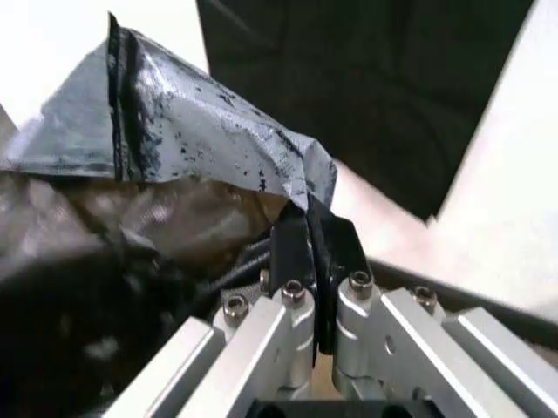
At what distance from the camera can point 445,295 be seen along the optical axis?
1.566 ft

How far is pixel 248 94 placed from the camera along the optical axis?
34.8cm

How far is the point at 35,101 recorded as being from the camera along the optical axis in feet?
2.000

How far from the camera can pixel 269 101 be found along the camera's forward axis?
0.351m
